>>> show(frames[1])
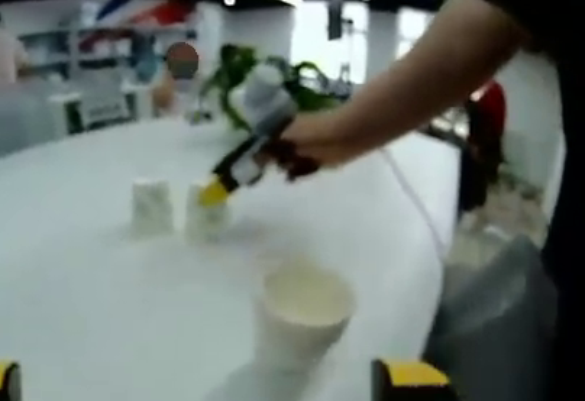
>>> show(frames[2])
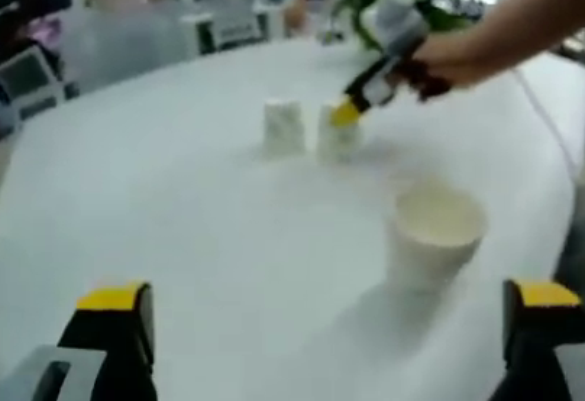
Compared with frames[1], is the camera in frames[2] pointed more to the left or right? left
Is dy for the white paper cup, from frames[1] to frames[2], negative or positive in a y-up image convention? positive
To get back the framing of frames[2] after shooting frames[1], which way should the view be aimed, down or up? down
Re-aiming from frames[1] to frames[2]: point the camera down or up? down
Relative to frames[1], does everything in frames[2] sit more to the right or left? right
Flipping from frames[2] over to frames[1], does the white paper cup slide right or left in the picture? left
